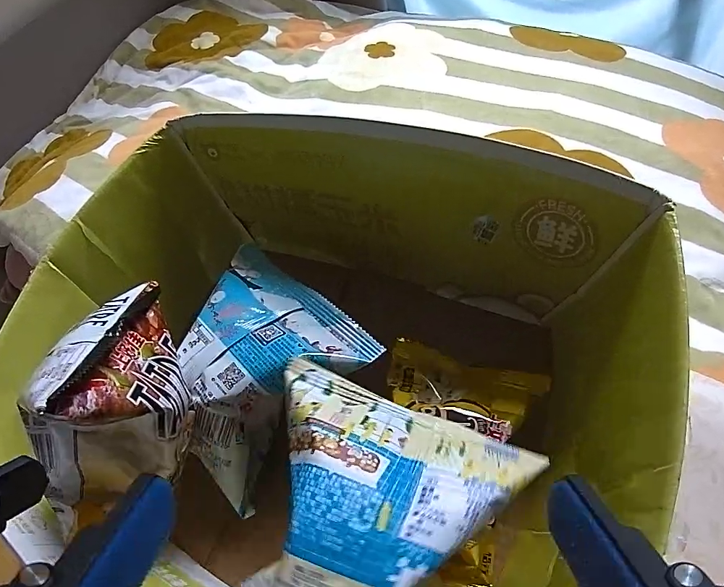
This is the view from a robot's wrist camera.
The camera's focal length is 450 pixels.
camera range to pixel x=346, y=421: 17.0 centimeters
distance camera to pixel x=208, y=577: 19.6 centimeters
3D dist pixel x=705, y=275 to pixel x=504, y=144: 47.5 centimeters
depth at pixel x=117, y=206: 25.0 centimeters
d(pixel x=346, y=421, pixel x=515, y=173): 13.9 centimeters
